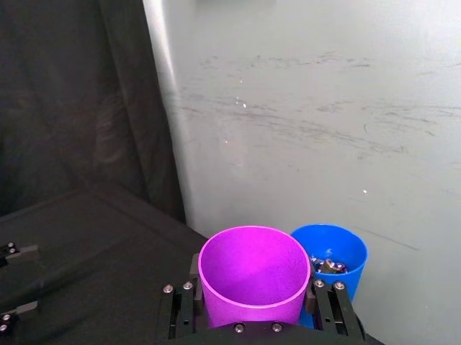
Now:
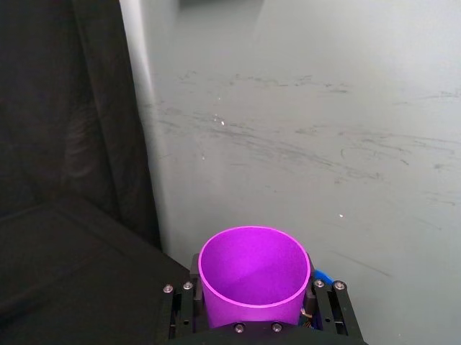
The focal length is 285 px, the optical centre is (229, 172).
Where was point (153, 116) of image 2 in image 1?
[176, 103]
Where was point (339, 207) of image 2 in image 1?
[363, 183]
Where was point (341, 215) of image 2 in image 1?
[364, 191]
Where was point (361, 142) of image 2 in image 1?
[384, 116]
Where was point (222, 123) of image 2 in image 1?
[244, 105]
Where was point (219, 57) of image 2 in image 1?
[239, 39]
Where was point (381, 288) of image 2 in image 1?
[407, 262]
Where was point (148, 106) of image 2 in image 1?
[171, 93]
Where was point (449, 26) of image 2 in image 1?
out of view
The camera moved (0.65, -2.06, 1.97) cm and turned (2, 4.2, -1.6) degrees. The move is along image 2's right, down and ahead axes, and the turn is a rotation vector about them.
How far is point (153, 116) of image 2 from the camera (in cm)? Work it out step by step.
Same point in image 1: (176, 103)
Lens distortion: small
With the camera's turn undone = (176, 103) rotated by (-2, -4.2, 1.6) degrees = (156, 111)
Disparity in y = 111 - 116 = -5 px, too small to triangulate
Depth by eye ≈ 91.5 cm
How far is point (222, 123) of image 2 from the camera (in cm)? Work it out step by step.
Same point in image 1: (244, 105)
Lens distortion: small
With the camera's turn undone = (244, 105) rotated by (-2, -4.2, 1.6) degrees = (225, 116)
Disparity in y = 116 - 123 = -7 px, too small to triangulate
Depth by eye ≈ 70.5 cm
